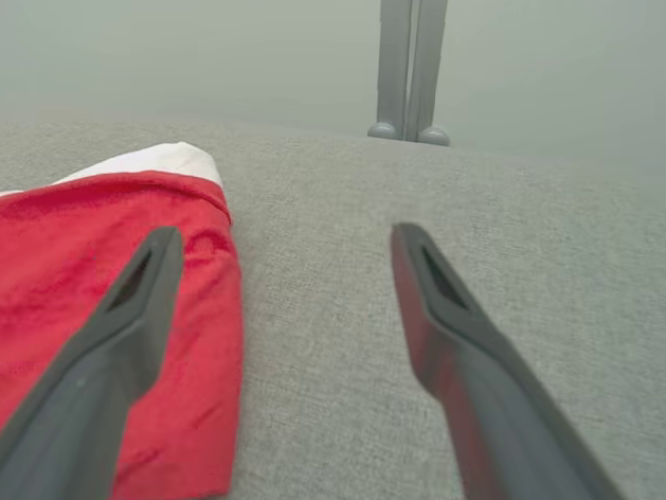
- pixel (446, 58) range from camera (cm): 65.0
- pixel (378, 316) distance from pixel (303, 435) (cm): 7.0
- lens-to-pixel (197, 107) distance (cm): 80.1
